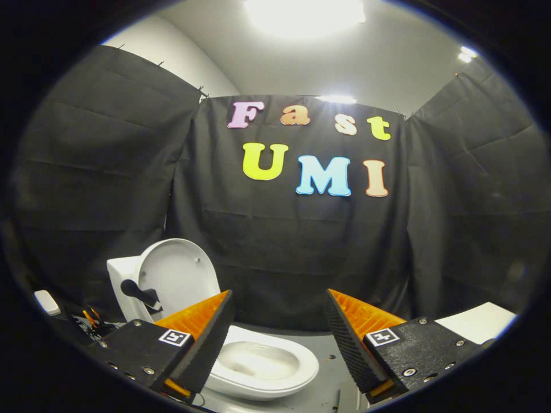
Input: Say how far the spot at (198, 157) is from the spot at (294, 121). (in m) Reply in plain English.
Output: That's roughly 0.82 m.
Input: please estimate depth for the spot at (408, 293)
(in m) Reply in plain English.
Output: 0.76 m from the camera.
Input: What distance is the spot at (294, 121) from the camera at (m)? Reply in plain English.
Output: It's roughly 1.39 m from the lens.
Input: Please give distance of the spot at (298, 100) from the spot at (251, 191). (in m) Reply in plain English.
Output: Roughly 1.08 m in a straight line.
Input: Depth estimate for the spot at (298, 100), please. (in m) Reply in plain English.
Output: I'd estimate 1.45 m.
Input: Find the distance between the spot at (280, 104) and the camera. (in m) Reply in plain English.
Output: The camera is 1.46 m from the spot at (280, 104).
